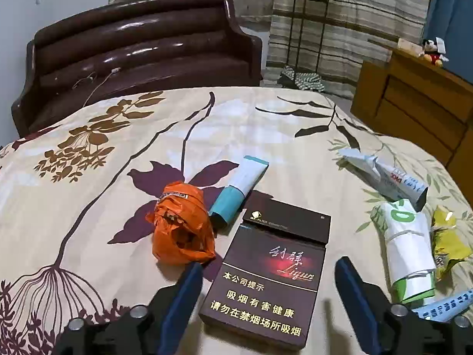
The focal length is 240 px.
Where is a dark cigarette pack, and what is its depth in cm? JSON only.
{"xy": [263, 292], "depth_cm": 11.4}
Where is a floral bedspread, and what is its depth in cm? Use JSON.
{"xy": [76, 221], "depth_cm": 15.0}
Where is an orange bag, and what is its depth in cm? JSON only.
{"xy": [182, 233], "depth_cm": 12.6}
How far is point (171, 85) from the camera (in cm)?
130.7
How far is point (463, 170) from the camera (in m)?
0.94
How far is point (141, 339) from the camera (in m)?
0.06
